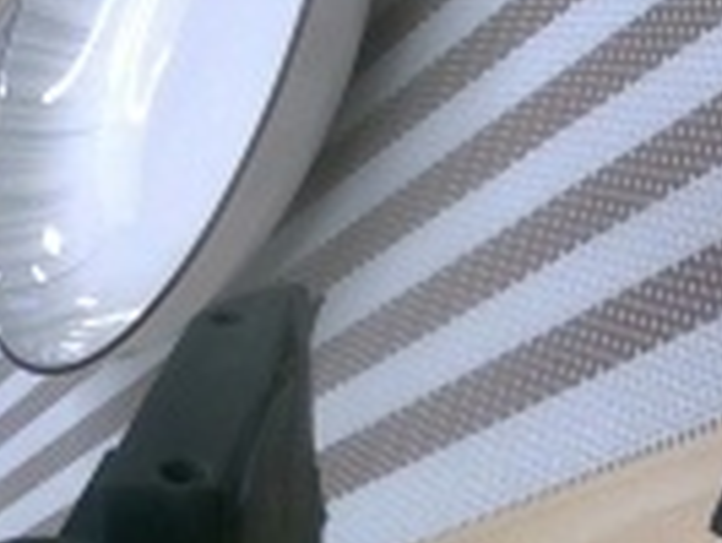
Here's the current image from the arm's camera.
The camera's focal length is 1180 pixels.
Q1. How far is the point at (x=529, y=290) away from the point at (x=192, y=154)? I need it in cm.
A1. Close to 14.2 centimeters.

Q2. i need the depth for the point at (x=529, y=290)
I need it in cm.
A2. It's 20.4 centimeters away.

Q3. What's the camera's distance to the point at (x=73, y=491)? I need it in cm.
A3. Around 33.3 centimeters.

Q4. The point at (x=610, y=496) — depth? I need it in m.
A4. I'd say 0.179 meters.

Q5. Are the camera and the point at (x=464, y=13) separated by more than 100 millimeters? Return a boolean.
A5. true

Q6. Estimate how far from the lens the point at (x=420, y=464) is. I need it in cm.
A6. 21.6 centimeters.

